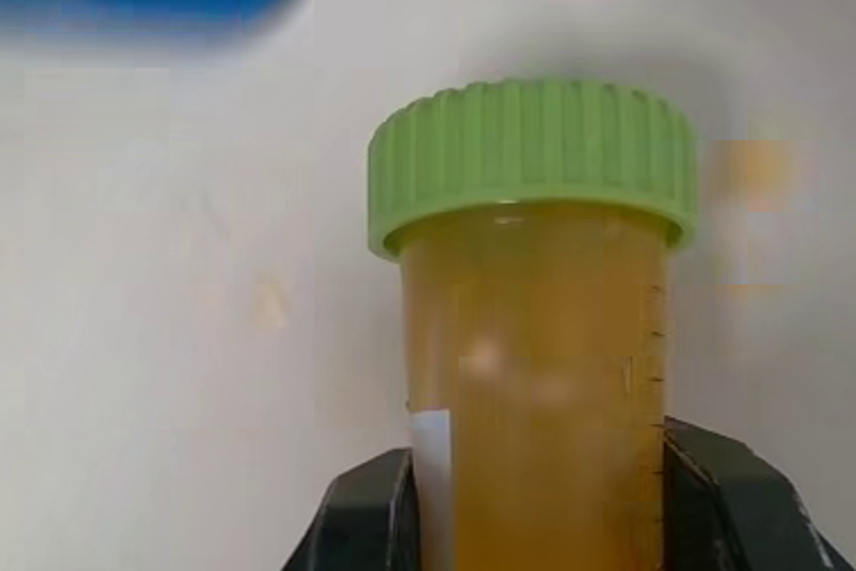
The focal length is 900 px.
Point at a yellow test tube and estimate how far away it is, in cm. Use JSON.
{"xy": [531, 201], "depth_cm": 8.1}
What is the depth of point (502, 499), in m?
0.082
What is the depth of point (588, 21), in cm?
11.4
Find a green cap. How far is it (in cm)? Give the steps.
Pixel: (507, 143)
Edge pixels: (368, 172), (693, 159)
Apparent size = sqrt((693 - 368)**2 + (172 - 159)**2) = 325 px
Real size ~ 3.2 cm
Distance = focal length * real size / apparent size = 900 * 3.2 / 325 = 8.9 cm
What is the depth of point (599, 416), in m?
0.082
